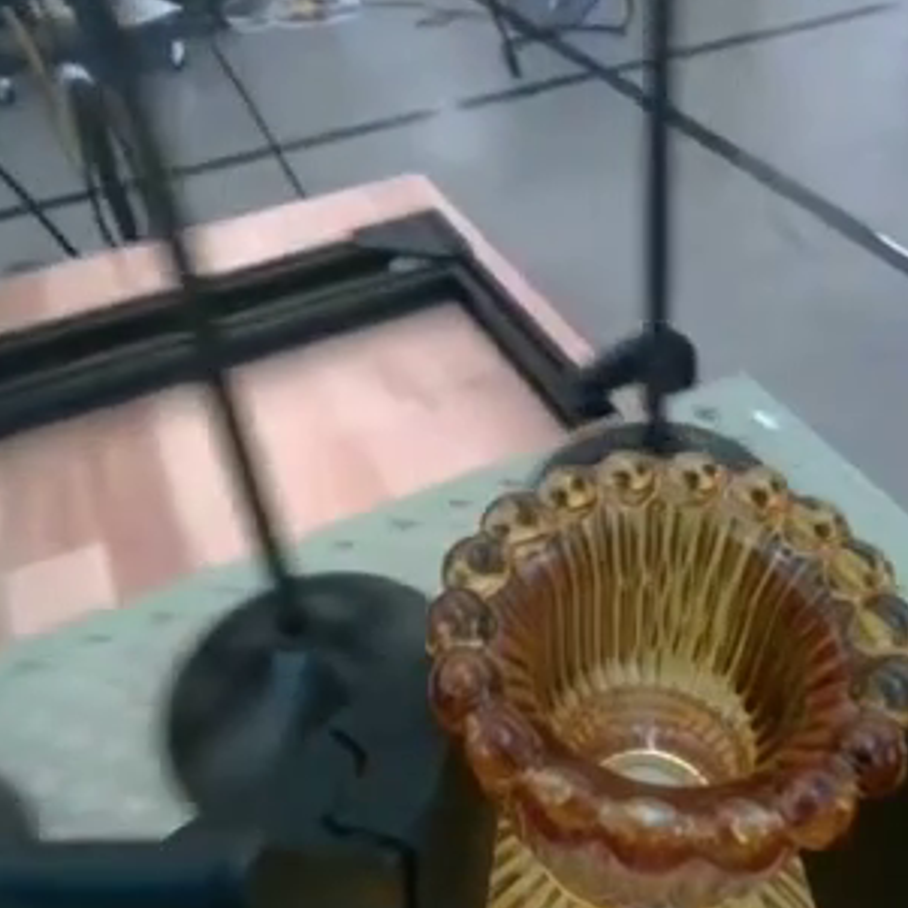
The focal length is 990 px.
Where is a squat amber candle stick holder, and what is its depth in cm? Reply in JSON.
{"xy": [677, 641], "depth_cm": 9.7}
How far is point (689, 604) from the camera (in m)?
0.096
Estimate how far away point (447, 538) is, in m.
0.257
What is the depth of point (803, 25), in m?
3.424
